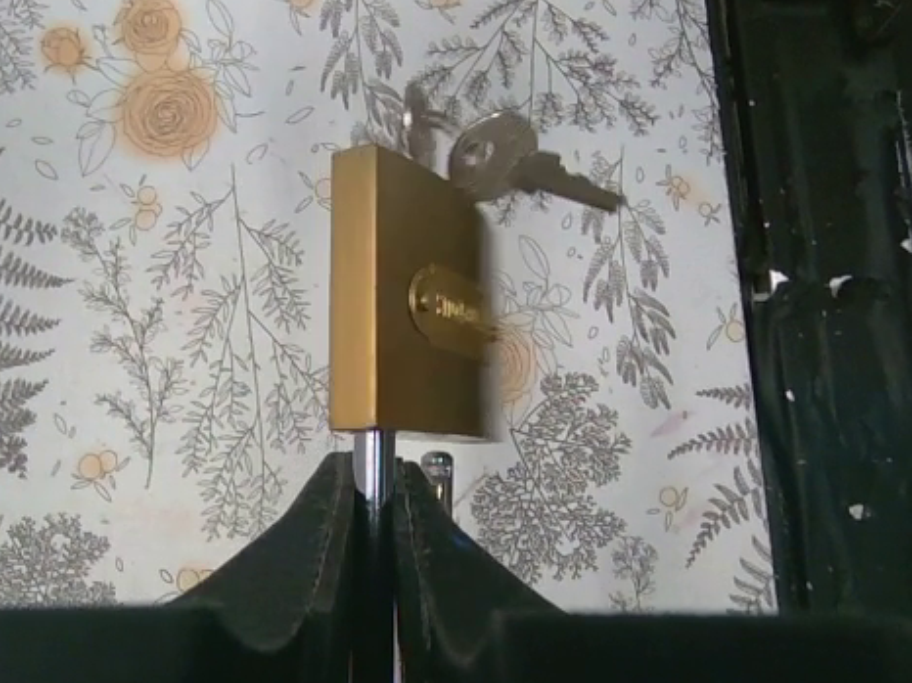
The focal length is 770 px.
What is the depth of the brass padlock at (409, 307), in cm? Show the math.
Physical size ~ 4.3 cm
Endpoints: (408, 428), (412, 160)
Size in the image = sqrt((412 - 408)**2 + (428 - 160)**2) = 268 px
Distance from the camera = focal length * physical size / size in the image = 770 * 4.3 / 268 = 12.4 cm
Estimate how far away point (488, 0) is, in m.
0.33
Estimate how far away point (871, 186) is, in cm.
31.9
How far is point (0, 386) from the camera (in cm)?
31.5
